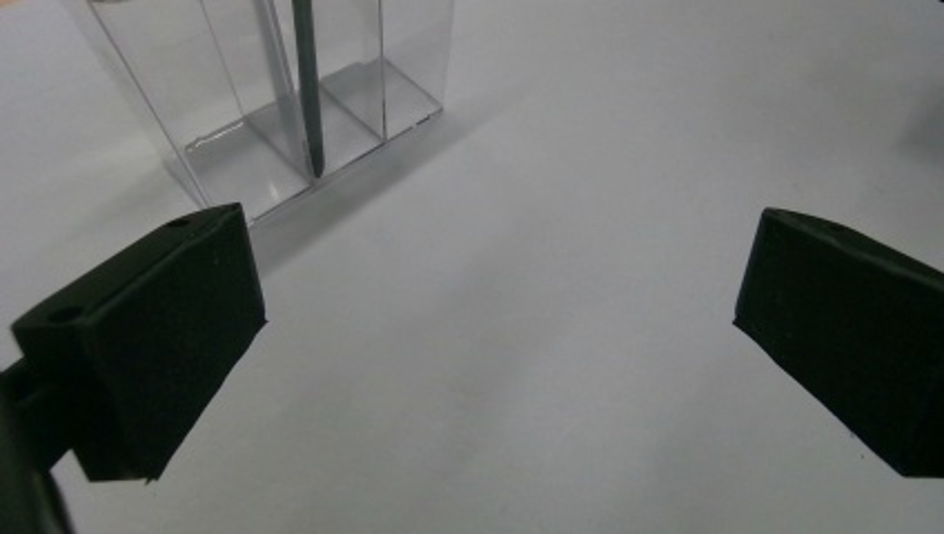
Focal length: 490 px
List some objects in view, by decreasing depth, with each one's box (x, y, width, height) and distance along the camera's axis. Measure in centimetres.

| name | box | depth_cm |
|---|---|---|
| dark green pen | [292, 0, 33, 178] | 19.7 |
| clear plastic organizer | [71, 0, 381, 220] | 16.3 |

